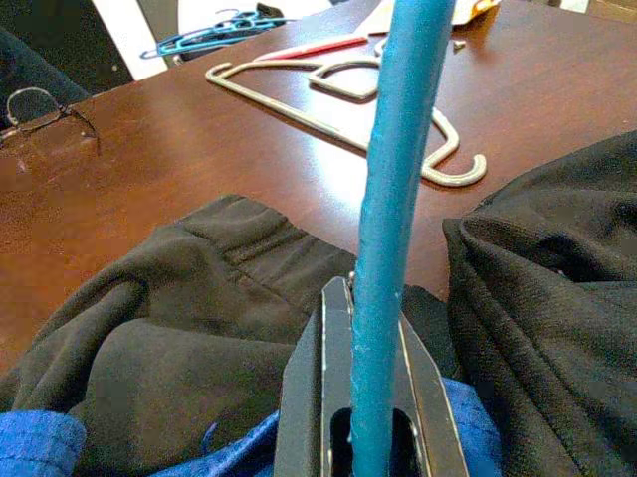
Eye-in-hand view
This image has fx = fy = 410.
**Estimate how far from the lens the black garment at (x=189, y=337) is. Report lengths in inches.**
5.4

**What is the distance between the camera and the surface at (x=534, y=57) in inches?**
14.0

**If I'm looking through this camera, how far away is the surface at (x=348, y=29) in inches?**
18.3

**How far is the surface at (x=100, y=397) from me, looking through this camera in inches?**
4.9

